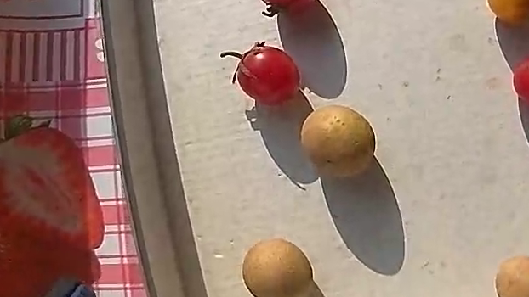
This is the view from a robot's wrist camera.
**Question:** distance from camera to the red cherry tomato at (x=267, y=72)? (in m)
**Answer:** Somewhere near 0.192 m.

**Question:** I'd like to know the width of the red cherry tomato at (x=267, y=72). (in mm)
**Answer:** That'd be about 22 mm.

